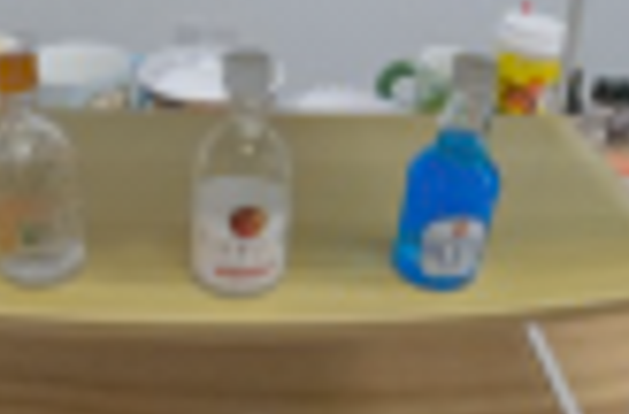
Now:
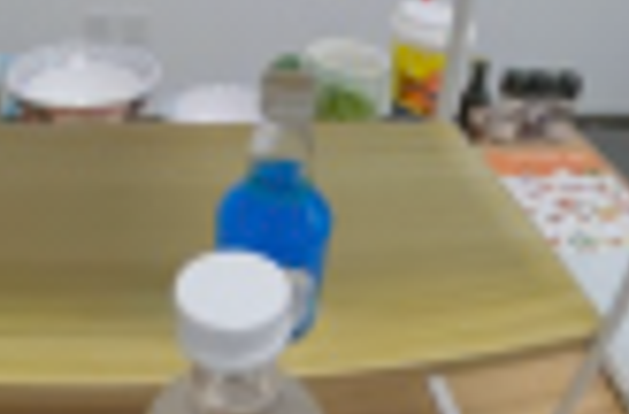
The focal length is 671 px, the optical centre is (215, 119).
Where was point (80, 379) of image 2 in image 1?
[286, 316]
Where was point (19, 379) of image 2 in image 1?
[232, 317]
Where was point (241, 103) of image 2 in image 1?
[356, 104]
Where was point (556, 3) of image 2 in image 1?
out of view
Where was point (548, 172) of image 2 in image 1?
out of view
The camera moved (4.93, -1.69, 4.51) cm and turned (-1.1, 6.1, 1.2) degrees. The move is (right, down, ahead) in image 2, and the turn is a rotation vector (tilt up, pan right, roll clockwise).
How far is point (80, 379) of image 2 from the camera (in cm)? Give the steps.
In image 1: (286, 316)
Lens distortion: too large to triangulate
Depth by eye ≈ 21.9 cm
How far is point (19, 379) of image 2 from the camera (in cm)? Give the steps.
In image 1: (232, 317)
Lens distortion: too large to triangulate
Depth by eye ≈ 21.6 cm
